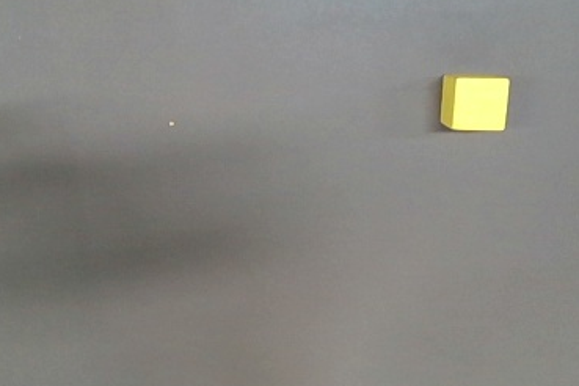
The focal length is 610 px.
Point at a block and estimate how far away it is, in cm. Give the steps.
Pixel: (477, 102)
Edges: (439, 102), (508, 104)
Size in the image = √((508 − 439)² + (104 − 102)²) = 69 px
Real size ≈ 6.4 cm
Distance from the camera = focal length × real size ÷ size in the image = 610 × 6.4 ÷ 69 = 56.6 cm
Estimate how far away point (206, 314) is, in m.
0.666
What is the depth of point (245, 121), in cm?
61.4
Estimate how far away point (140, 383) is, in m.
0.689
